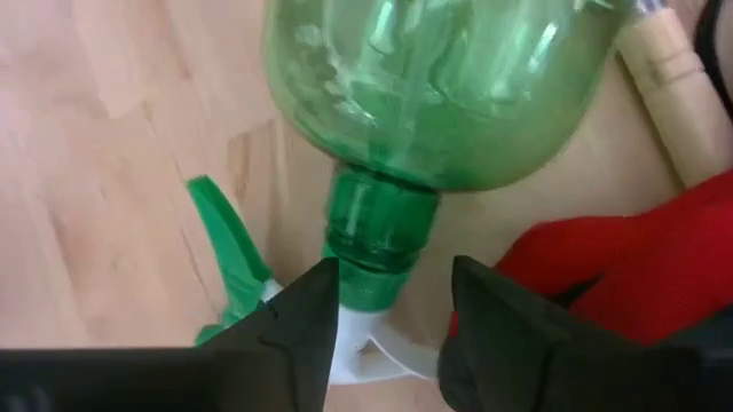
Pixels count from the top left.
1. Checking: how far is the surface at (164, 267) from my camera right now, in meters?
~0.163 meters
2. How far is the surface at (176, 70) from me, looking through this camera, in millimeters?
~166 millimeters
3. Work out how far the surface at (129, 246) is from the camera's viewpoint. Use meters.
~0.167 meters
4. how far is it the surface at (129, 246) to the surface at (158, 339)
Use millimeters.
~43 millimeters
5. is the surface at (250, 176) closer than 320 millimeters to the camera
Yep
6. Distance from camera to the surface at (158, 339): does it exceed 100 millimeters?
Yep
